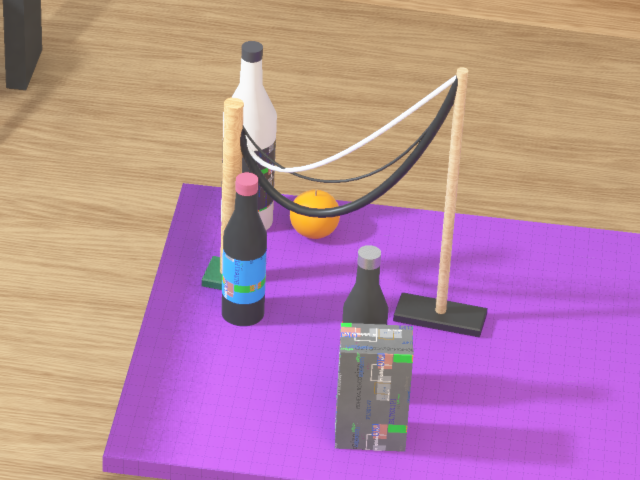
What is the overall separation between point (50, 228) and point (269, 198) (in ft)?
4.365

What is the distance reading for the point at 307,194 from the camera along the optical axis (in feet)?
12.192

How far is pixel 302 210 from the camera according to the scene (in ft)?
11.636

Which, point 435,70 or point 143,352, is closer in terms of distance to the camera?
point 143,352

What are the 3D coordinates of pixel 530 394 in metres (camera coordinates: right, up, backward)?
(0.285, -0.209, -3.486)

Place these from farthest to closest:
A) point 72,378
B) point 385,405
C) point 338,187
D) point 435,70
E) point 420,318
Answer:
point 435,70 > point 338,187 > point 72,378 > point 420,318 > point 385,405

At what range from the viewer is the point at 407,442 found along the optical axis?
339.8cm

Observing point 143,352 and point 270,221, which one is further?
point 270,221

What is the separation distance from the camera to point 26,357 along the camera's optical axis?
4666 millimetres

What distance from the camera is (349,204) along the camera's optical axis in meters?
3.525

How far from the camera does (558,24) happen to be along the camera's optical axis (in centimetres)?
561.6

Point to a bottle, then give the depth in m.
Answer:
(244,257), 3.501 m

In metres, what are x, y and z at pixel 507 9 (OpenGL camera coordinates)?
(0.411, 0.505, -5.645)

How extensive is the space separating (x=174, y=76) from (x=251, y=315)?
6.266 feet

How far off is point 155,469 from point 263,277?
1.114ft

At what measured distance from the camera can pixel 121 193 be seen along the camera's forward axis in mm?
5075

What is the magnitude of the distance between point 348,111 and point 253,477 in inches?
81.89

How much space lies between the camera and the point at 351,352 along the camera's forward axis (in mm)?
3282
